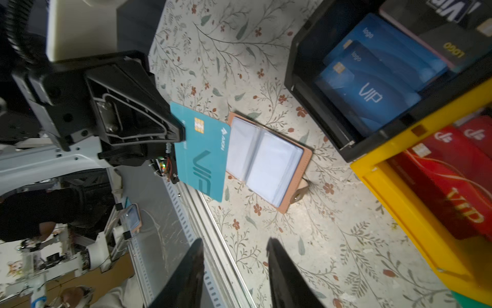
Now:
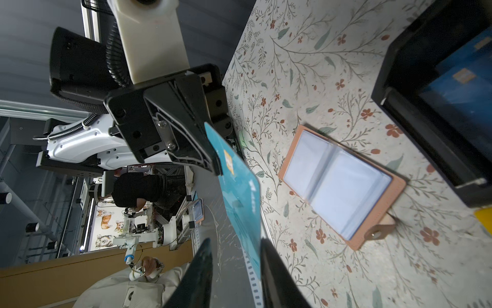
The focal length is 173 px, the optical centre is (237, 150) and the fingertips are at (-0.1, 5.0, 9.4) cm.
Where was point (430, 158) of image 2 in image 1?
[324, 131]
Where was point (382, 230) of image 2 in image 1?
[301, 192]
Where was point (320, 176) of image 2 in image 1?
[252, 156]
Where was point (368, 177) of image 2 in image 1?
[287, 152]
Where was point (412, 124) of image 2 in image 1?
[312, 105]
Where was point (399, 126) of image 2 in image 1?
[304, 108]
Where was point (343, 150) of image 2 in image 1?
[267, 131]
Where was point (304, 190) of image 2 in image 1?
[240, 172]
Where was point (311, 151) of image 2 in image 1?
[243, 135]
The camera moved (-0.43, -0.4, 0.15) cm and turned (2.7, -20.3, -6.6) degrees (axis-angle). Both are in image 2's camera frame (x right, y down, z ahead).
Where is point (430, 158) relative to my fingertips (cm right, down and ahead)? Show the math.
In image 1: (324, 131)
Lens distortion: small
Without the rotation = (324, 131) rotated by (-2.7, 20.3, 6.6) degrees = (424, 152)
Shift in x = 424 − 430 = -6 px, too small to triangulate
Depth by eye ≈ 15.0 cm
Right of the camera = (x − centre x) × depth ÷ focal length = (430 − 237) × 15.0 ÷ 173 = 16.7 cm
Down from the camera = (y − centre y) × depth ÷ focal length = (158 − 150) × 15.0 ÷ 173 = 0.7 cm
Offset = (right, down, depth) − fingertips = (16.7, 0.7, 15.0) − (-0.1, 5.0, 9.4) = (16.8, -4.3, 5.6) cm
Would the fingertips close on that exact spot? no
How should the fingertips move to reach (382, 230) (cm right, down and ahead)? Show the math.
In image 1: (301, 192)
Lens distortion: small
Without the rotation = (301, 192) rotated by (-2.7, 20.3, 6.6) degrees = (379, 225)
Shift in y = 225 − 230 = -5 px, too small to triangulate
Depth by eye ≈ 17.5 cm
Right of the camera ≈ 14.8 cm
Down from the camera ≈ 7.6 cm
Offset = (right, down, depth) − fingertips = (14.8, 7.6, 17.5) − (-0.1, 5.0, 9.4) = (14.9, 2.6, 8.1) cm
Would the fingertips close on that exact spot? no
